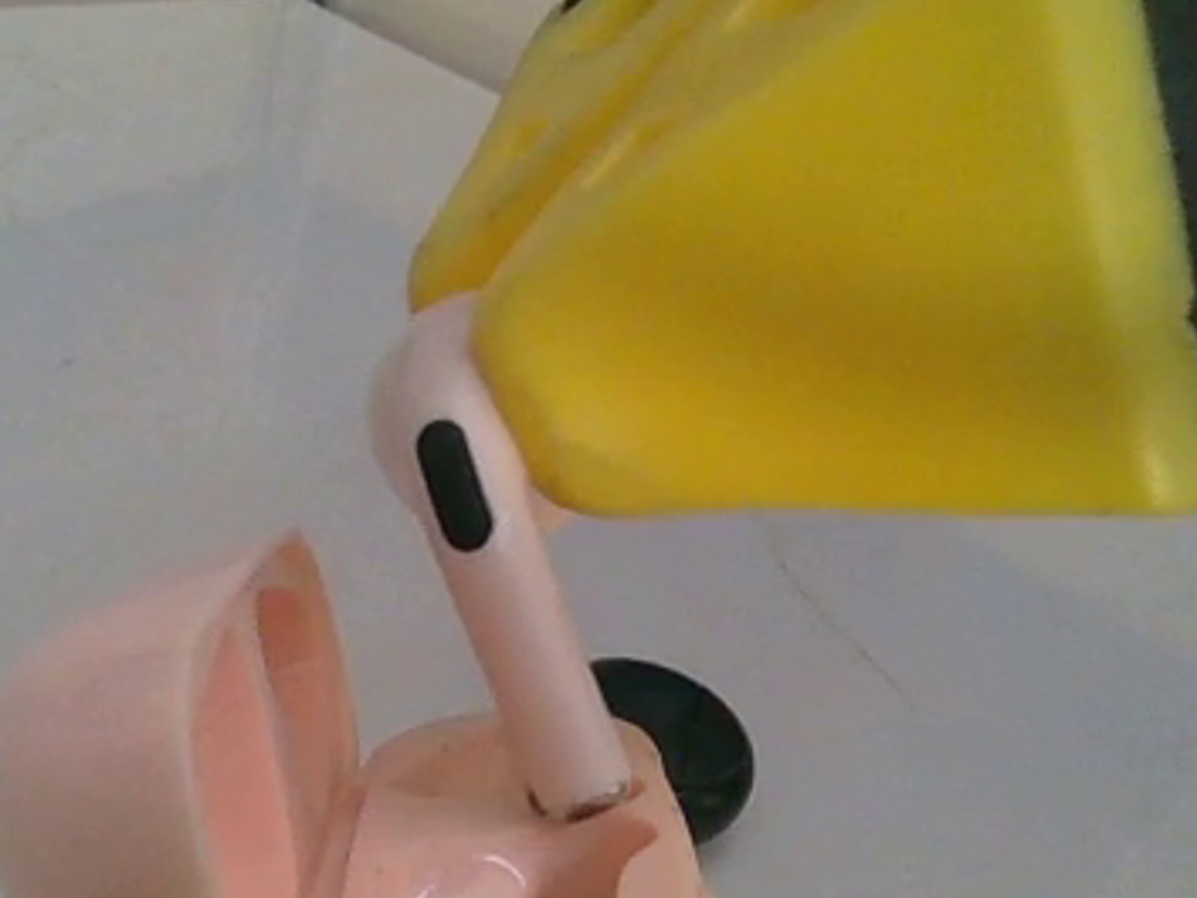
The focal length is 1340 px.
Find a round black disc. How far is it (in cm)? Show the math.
Position in the image: (707, 753)
Edges: (640, 661), (737, 812)
Span in the image = sqrt((737 - 640)^2 + (812 - 661)^2) = 179 px
Actual span: about 4.1 cm
Depth = focal length * actual span / span in the image = 1340 * 4.1 / 179 = 30.7 cm
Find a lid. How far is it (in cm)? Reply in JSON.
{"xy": [164, 770], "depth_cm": 6.3}
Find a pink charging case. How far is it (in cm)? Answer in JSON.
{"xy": [194, 845], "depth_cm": 6.4}
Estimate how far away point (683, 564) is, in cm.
38.2
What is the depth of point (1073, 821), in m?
0.339
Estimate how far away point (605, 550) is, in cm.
37.6
